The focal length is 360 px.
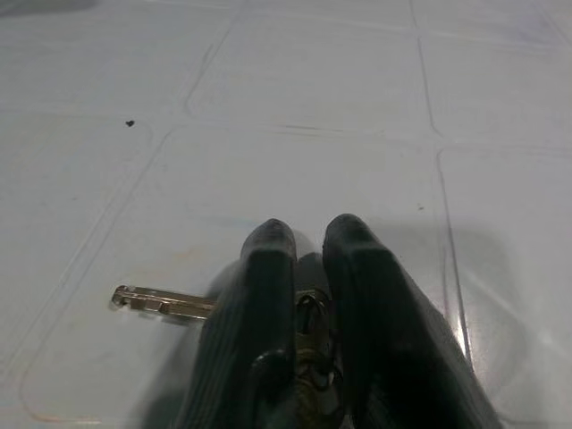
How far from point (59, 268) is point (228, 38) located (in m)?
0.15

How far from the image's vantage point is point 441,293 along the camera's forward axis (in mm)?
110

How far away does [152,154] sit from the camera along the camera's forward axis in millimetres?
142

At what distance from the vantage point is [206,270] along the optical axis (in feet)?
0.36

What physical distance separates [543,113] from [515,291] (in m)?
0.11

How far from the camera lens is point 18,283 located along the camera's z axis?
103 mm

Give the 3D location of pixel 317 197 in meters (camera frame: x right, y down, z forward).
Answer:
(0.011, -0.005, 0.131)

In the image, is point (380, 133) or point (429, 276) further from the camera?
point (380, 133)

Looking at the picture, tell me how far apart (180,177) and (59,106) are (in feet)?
0.24

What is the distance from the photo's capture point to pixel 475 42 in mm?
220

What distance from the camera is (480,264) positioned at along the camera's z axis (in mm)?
117

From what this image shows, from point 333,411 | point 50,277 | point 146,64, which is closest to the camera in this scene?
point 333,411

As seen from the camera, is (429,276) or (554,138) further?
(554,138)

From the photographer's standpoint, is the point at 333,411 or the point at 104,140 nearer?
the point at 333,411

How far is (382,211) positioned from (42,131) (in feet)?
0.46

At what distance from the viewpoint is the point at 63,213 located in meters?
0.12

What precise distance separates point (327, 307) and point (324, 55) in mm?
146

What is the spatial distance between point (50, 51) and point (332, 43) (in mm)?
149

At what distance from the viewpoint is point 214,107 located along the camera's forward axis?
0.16 metres

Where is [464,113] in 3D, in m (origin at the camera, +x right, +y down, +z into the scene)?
(0.084, -0.046, 0.171)

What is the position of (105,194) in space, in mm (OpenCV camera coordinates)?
(-63, -6, 128)

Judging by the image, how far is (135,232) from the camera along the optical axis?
0.12 meters

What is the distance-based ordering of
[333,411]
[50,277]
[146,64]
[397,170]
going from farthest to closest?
[146,64]
[397,170]
[50,277]
[333,411]
